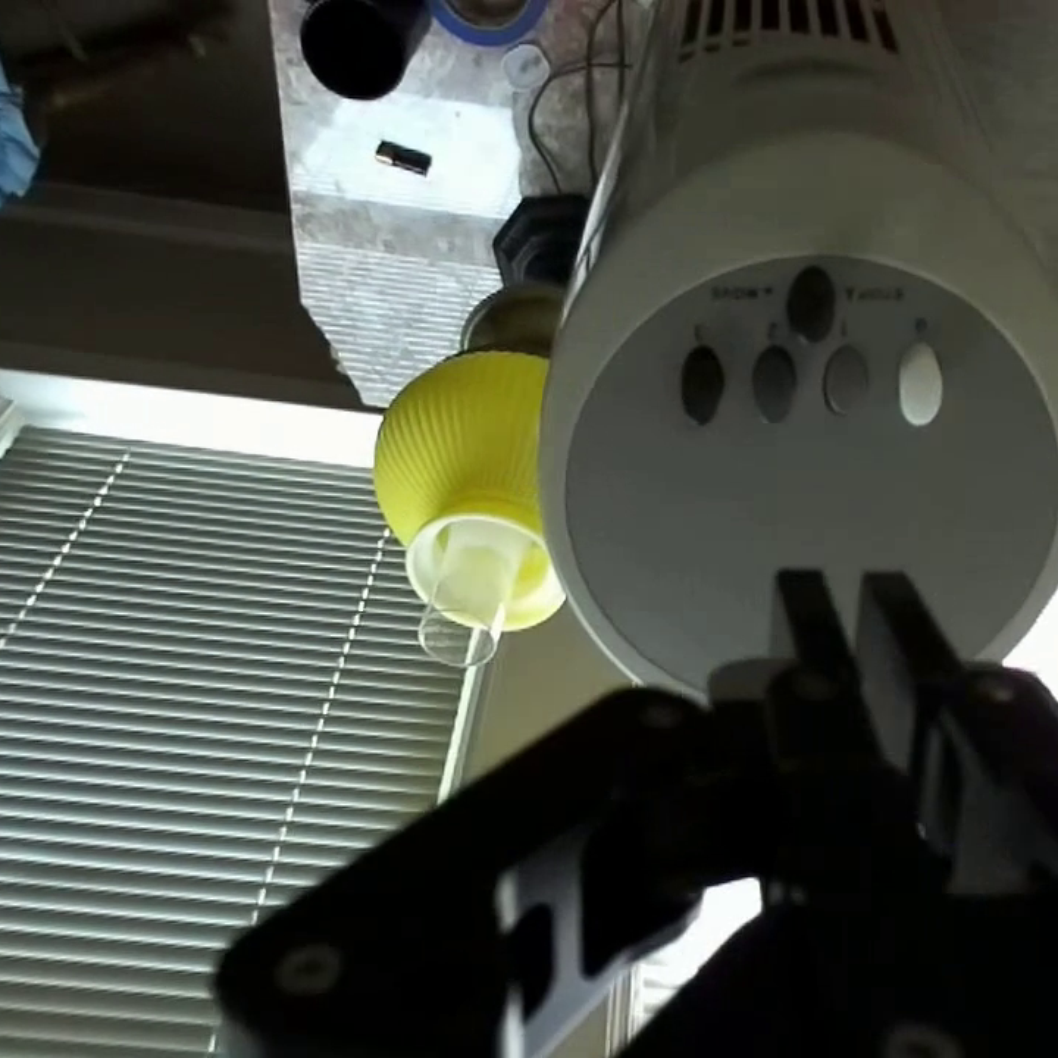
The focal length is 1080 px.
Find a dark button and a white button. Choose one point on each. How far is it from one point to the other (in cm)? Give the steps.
Dark button: at (703, 385), depth ≈ 26.7 cm
White button: at (919, 385), depth ≈ 26.2 cm
Offset across the image ≈ 5.2 cm
Depth offset = 26.7 − 26.2 = 0.5 cm
Total distance = √(offset across the image² + depth offset²) = √(5.2² + 0.5²) = 5.2 cm
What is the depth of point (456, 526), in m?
0.71
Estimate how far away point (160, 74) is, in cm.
146.3
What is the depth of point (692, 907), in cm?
12.4
